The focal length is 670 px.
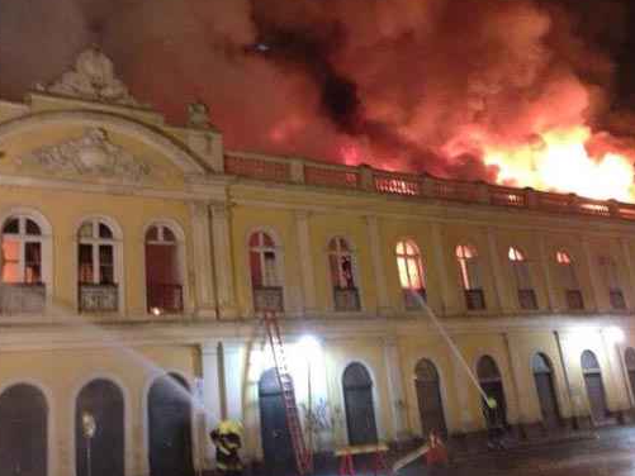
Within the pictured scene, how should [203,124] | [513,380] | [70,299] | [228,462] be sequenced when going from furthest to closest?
[513,380] → [203,124] → [70,299] → [228,462]

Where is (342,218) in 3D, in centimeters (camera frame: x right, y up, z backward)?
(81, 63, -2143)

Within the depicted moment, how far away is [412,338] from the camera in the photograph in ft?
70.4

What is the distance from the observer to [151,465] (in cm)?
1627

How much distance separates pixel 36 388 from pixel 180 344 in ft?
11.7

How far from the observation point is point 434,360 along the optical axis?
21732 millimetres

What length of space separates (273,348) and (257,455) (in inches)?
109

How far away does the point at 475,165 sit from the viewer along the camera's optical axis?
115 feet

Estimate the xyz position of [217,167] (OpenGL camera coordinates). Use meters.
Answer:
(-2.84, 2.00, -19.10)

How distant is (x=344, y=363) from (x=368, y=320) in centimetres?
155

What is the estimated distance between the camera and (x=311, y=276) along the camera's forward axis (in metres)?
20.0

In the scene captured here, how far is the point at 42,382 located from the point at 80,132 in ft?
20.7

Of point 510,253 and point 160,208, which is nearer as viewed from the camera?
point 160,208

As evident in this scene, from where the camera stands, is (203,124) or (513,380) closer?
(203,124)

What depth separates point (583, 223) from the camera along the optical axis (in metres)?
27.7

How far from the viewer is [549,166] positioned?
110ft

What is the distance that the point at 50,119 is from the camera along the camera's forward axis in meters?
16.8

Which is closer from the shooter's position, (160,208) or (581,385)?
(160,208)

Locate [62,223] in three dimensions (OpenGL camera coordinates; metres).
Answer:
(-6.27, 0.36, -16.56)

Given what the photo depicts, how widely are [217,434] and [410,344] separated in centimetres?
903

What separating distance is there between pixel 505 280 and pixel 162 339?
13033 millimetres

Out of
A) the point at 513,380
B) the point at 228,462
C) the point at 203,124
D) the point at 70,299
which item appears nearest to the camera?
the point at 228,462

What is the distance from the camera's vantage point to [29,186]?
16310mm
